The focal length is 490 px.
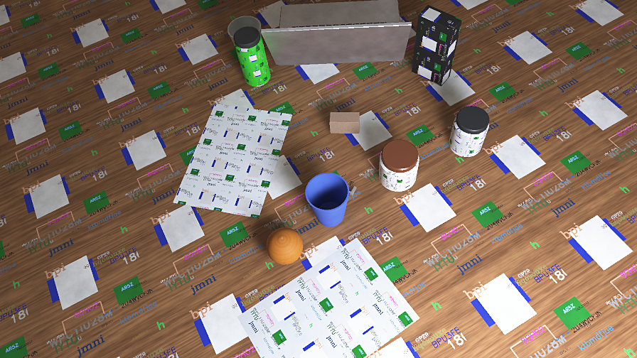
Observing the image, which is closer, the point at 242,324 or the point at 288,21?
the point at 242,324

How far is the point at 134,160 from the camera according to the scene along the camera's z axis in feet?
3.944

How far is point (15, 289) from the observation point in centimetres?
105.4

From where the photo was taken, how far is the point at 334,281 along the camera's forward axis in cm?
100.6

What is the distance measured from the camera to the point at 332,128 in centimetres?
117.9

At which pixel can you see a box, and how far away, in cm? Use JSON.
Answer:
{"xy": [344, 122], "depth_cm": 115.4}

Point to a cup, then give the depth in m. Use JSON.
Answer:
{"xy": [328, 197], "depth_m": 1.084}

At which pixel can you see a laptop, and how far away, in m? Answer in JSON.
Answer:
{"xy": [339, 37], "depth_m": 1.144}

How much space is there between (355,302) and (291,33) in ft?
2.012

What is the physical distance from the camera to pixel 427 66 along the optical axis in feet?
4.002

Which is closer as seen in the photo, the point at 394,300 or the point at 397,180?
the point at 394,300

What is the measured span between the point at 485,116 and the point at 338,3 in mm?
597

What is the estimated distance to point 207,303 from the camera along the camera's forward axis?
39.52 inches

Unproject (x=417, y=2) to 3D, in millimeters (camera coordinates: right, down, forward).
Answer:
(285, -509, 1405)

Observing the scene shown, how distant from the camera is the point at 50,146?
1.246 metres

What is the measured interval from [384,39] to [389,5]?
287 millimetres

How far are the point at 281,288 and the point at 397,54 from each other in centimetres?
66.2

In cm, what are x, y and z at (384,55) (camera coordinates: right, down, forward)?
(17.0, -31.9, 126.3)

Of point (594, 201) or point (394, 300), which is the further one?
point (594, 201)

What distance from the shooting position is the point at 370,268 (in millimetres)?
1013
